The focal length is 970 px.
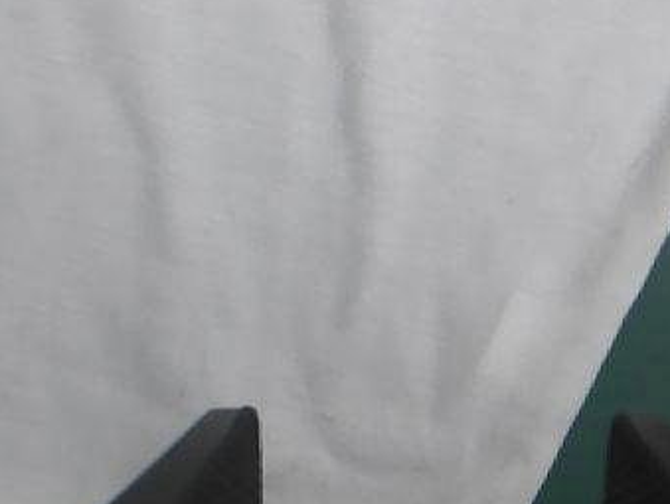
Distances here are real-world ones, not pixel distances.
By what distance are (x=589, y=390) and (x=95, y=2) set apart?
5.20 inches

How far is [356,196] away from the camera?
206mm

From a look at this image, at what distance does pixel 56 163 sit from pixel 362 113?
64mm

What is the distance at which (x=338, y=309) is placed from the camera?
0.209 metres

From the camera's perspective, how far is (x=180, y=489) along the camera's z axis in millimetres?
98

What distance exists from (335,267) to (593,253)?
55 mm

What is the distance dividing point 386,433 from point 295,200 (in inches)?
2.12

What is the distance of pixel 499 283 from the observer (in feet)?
0.676

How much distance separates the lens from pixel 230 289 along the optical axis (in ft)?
0.688

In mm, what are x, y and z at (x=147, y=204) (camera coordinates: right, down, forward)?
(-39, -10, 209)

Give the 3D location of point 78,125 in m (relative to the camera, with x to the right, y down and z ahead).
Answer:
(-0.053, -0.026, 0.208)

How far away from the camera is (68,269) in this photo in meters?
0.212

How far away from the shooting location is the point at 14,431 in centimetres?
21.6

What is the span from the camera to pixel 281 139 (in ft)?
0.675

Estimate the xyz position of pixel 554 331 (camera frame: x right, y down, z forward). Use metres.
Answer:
(0.047, 0.017, 0.207)

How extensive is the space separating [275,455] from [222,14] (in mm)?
94

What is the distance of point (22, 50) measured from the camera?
0.207m

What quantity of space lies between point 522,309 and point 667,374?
0.035 meters
